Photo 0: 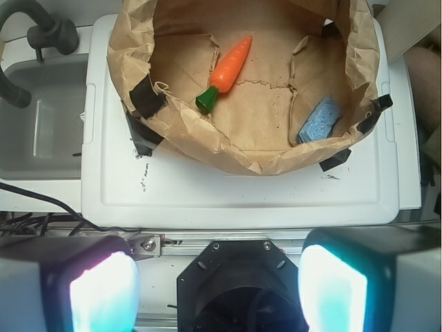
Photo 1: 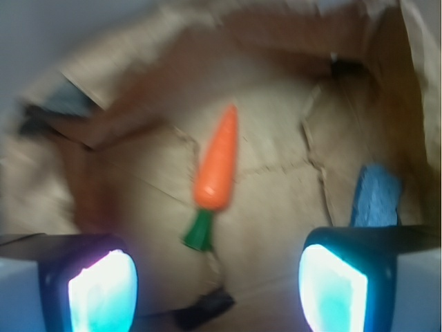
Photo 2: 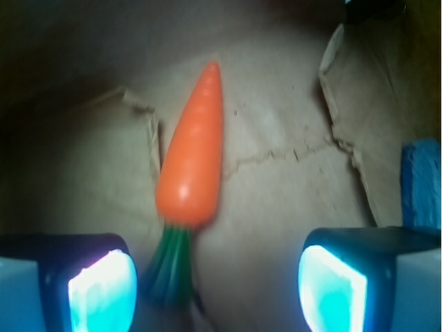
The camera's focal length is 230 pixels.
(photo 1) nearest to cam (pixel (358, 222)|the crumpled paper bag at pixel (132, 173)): Pixel (358, 222)
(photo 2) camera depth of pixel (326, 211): 4.8 inches
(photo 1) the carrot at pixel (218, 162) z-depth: 7.1 inches
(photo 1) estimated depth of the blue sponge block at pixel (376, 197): 6.6 inches
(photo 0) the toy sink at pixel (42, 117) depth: 14.2 inches
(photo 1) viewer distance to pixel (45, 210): 4.0 inches
